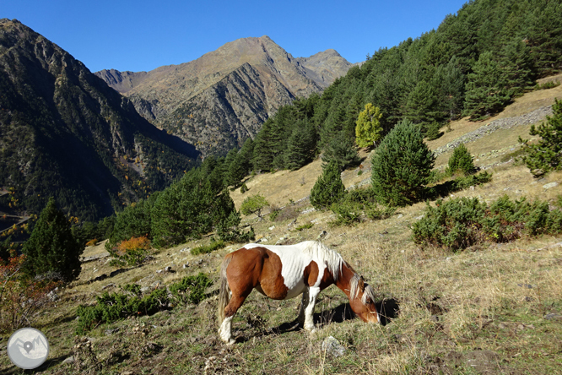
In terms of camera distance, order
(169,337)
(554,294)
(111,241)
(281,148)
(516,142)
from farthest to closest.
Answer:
(281,148) → (111,241) → (516,142) → (169,337) → (554,294)

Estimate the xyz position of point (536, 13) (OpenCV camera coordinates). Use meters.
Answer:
(43.55, -29.59, 42.91)

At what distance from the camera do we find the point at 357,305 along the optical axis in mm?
5137

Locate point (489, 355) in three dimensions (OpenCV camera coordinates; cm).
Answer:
(279, 225, 336)

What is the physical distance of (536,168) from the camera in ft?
41.3

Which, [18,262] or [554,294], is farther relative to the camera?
[18,262]

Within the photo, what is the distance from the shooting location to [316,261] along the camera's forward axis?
5.29 meters

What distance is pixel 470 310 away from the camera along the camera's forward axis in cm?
444

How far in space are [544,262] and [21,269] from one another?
29.3 metres

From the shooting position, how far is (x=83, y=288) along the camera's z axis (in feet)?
60.8

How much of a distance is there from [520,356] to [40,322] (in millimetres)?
14306

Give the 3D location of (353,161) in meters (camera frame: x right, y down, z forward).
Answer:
(12.99, -4.63, 45.28)

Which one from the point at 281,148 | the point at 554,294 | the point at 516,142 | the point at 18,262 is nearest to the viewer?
the point at 554,294

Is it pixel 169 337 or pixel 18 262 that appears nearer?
pixel 169 337

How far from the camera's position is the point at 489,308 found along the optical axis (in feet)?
14.9

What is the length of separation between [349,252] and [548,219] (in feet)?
19.5

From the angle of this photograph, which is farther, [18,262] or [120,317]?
[18,262]

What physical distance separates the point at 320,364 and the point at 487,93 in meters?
49.5

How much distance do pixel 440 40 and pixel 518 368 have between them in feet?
221

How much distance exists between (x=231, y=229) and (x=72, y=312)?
11695 millimetres

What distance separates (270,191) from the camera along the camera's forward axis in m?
51.2

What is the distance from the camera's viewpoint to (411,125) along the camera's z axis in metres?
15.6

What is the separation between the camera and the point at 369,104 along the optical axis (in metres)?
47.0
